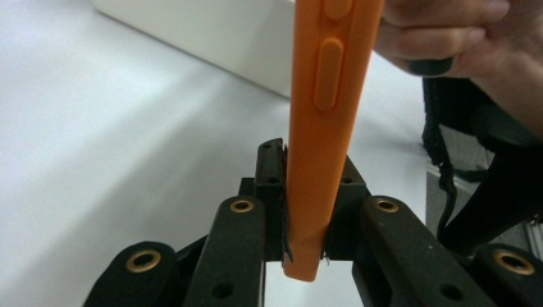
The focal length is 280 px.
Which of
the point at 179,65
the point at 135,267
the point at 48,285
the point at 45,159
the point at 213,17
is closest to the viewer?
the point at 135,267

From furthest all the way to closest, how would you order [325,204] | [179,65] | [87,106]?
[179,65] → [87,106] → [325,204]

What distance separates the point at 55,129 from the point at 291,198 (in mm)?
210

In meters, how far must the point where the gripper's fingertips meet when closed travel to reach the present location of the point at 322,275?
0.101

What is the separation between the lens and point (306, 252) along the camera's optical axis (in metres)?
0.089

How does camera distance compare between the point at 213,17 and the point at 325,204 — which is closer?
the point at 325,204

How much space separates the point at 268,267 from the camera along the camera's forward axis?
17.5 centimetres

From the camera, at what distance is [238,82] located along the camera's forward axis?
293 millimetres

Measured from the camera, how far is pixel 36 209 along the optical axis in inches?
6.50

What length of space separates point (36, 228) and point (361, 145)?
259 millimetres

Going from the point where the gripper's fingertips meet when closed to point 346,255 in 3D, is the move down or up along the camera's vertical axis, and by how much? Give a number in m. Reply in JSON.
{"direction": "down", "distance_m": 0.025}

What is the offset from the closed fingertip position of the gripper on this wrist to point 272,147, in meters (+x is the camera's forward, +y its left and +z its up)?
(0.001, 0.009, 0.010)

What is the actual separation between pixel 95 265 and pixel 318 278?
5.20 inches

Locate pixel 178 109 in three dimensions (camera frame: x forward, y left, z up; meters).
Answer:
(0.247, 0.083, 0.040)

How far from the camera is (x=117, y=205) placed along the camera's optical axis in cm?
17.9

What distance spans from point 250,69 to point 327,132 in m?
0.233

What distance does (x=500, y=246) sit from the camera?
2.39 inches

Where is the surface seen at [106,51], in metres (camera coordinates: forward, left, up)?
(0.276, 0.164, 0.102)

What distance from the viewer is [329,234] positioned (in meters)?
0.086

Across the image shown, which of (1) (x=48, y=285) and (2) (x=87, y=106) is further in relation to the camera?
(2) (x=87, y=106)

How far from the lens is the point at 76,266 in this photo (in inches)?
5.95

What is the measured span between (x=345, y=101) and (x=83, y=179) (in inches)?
7.48

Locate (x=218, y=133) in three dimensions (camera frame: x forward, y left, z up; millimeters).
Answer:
(239, 46, 18)

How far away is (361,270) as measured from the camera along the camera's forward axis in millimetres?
78

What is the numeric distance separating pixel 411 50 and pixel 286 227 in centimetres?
14.5

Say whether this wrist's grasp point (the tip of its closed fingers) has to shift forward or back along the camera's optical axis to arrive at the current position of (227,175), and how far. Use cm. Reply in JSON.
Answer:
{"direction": "forward", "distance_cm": 10.0}

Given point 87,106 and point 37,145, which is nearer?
point 37,145
